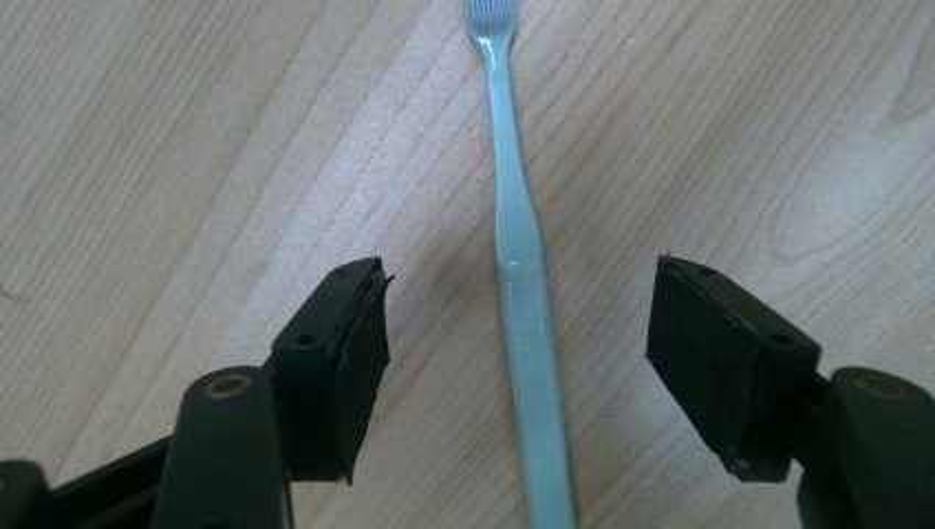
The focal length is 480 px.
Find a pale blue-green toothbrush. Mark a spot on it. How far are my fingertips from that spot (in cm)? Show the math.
Where the fingertips would meet: pixel (508, 296), depth ≈ 11.4 cm
Pale blue-green toothbrush: pixel (508, 166), depth ≈ 12.3 cm
Forward = object depth − fingertip depth = 12.3 − 11.4 = 0.9 cm
Right of the fingertips ≈ 0.1 cm
Down from the fingertips ≈ -3.3 cm
Distance = √(forward² + right² + down²) = √(0.9² + 0.1² + (-3.3)²) = 3.4 cm
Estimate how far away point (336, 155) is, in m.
0.13
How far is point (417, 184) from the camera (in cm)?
12.8
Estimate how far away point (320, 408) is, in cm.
7.0
